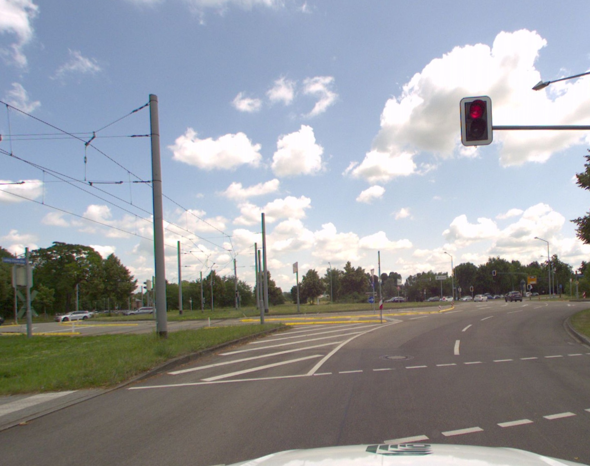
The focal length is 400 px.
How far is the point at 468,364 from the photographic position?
7519 mm

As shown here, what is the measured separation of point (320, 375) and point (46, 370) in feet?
19.5

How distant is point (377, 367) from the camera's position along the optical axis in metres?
7.81

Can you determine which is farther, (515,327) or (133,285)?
(133,285)

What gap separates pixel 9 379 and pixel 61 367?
2.75 feet

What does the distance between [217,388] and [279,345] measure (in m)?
5.53

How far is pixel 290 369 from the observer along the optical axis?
27.1ft

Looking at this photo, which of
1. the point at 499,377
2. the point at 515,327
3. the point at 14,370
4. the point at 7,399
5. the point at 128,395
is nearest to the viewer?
the point at 499,377

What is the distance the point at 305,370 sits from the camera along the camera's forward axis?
311 inches

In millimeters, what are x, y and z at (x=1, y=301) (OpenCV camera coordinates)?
(-39115, 10071, 65990)

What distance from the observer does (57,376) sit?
8464 millimetres

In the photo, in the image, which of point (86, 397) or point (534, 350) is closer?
point (86, 397)

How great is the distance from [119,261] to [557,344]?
81.4 meters

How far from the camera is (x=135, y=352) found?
11116 millimetres

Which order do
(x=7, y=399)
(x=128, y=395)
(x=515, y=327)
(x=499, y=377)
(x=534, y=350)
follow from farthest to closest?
(x=515, y=327) → (x=534, y=350) → (x=7, y=399) → (x=128, y=395) → (x=499, y=377)

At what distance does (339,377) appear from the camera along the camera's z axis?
7065 millimetres

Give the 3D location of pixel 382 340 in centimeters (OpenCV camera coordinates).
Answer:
(288, 345, 1252)

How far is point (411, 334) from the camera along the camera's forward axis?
13.9 meters

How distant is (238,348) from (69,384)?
4.85 metres

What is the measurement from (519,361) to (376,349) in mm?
4001

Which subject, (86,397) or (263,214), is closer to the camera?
(86,397)

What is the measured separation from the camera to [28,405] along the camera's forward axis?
21.7 feet

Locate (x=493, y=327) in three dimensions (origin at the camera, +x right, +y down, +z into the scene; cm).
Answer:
(837, 383, 1503)
